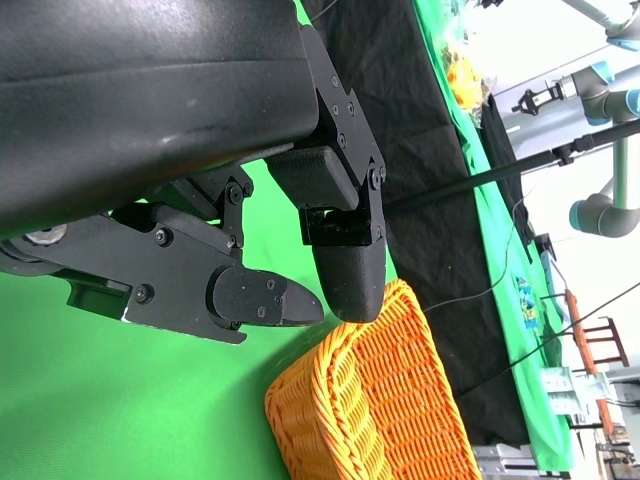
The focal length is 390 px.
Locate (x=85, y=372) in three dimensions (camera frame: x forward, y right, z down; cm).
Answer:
(20.7, -12.9, 7.1)

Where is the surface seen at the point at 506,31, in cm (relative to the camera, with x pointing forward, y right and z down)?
(148.1, 68.8, -79.9)

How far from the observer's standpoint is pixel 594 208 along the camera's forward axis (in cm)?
128.7

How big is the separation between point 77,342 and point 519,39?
1718mm

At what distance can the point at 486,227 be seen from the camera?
2.624ft

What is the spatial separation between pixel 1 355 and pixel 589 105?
4.757 feet

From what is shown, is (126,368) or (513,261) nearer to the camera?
(126,368)

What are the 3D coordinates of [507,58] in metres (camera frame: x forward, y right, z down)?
(1.444, 0.673, -0.677)

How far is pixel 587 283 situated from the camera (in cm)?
177.6

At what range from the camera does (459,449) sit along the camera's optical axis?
1.268 ft

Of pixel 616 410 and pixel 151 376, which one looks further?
pixel 616 410

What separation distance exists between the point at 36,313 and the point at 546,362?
39.29 inches

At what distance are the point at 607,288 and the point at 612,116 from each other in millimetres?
935

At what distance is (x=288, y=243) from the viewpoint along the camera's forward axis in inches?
15.04

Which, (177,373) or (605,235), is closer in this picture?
(177,373)

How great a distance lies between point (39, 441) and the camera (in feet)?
0.602

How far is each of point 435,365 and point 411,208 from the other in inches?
19.89

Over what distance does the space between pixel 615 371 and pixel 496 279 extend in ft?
2.710

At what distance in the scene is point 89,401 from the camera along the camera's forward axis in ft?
0.671

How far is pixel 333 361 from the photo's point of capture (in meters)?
0.246

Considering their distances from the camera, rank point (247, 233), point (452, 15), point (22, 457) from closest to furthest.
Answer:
point (22, 457), point (247, 233), point (452, 15)

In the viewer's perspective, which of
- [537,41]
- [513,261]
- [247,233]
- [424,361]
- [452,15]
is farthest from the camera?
[537,41]

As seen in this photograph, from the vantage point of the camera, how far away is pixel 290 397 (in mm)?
276
